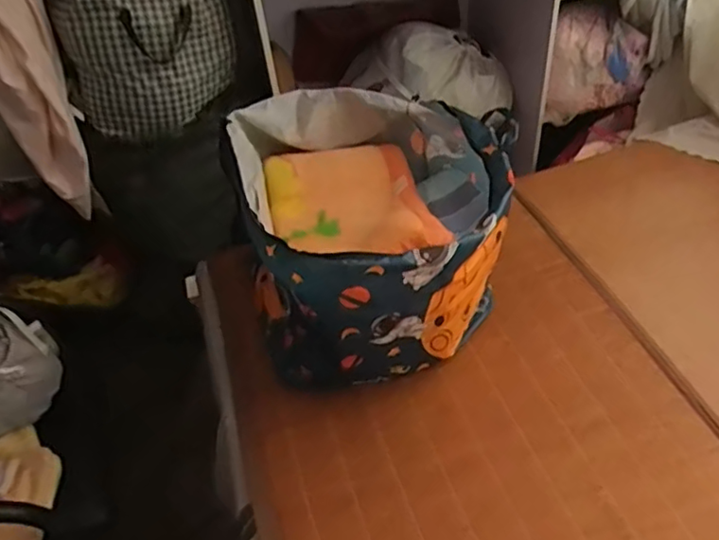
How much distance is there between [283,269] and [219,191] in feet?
3.05

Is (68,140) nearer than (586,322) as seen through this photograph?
No

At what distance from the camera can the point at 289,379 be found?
3.626ft

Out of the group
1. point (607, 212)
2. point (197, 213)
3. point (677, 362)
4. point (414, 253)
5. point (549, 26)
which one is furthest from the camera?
point (197, 213)

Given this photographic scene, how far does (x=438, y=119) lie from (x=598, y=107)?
80.3 cm

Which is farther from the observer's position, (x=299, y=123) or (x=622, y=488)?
(x=299, y=123)

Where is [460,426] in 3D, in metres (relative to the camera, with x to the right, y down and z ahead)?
(0.166, 0.258, 0.979)

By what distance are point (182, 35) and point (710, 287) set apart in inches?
48.73

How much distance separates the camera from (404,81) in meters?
1.69

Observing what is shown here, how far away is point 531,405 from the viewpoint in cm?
99.4

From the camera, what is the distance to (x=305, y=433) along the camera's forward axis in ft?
3.26

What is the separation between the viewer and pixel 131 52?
1366 millimetres

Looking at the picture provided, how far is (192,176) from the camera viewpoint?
168.4cm

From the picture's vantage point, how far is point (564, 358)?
1048 mm

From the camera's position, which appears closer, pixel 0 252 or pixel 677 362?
pixel 677 362

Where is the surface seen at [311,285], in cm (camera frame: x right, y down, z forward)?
(-6.6, 2.2, 85.6)

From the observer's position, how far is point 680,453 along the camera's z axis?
35.20 inches

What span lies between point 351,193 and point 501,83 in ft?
2.87

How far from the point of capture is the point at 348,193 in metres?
1.12

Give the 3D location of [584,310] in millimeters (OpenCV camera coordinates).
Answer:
(432, 77, 1130)

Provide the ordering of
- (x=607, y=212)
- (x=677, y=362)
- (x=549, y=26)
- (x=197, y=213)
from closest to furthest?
(x=677, y=362), (x=607, y=212), (x=549, y=26), (x=197, y=213)

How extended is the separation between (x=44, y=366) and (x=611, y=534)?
102.5cm

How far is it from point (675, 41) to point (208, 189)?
134.1cm
